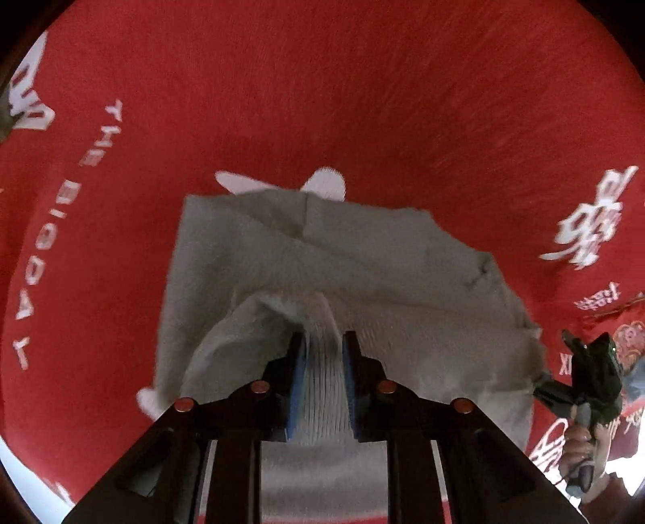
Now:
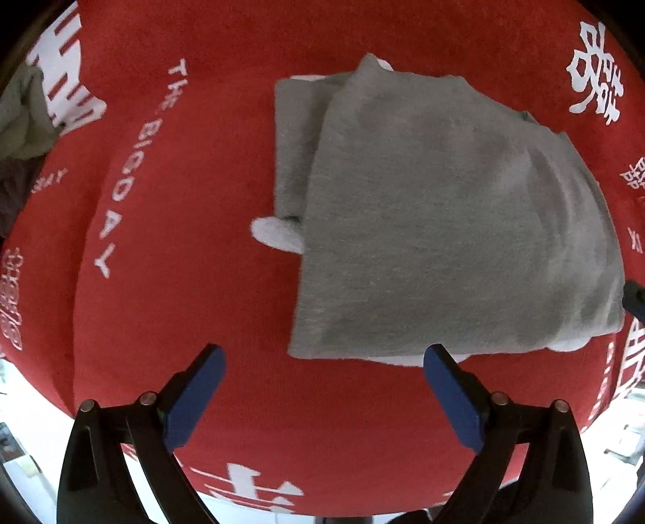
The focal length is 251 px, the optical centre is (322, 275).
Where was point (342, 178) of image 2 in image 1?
hidden
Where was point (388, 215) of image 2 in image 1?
hidden
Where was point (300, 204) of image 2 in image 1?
hidden
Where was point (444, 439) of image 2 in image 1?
out of view
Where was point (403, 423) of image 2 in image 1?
out of view
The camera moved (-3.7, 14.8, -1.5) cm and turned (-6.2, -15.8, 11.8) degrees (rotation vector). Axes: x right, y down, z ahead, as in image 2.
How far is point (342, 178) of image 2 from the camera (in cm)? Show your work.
Same point in image 1: hidden, so can't triangulate
Depth by eye: about 15.7 cm
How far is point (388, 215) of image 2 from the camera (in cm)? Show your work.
Same point in image 1: hidden, so can't triangulate
Depth by eye: about 15.3 cm
